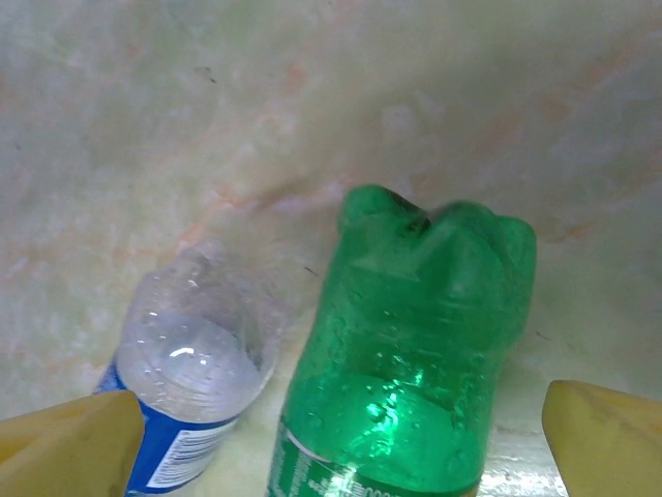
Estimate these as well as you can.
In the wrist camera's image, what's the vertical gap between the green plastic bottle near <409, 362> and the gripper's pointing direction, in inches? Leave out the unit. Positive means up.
0.3
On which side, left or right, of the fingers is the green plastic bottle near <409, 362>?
right
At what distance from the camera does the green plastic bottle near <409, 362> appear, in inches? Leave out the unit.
3.8
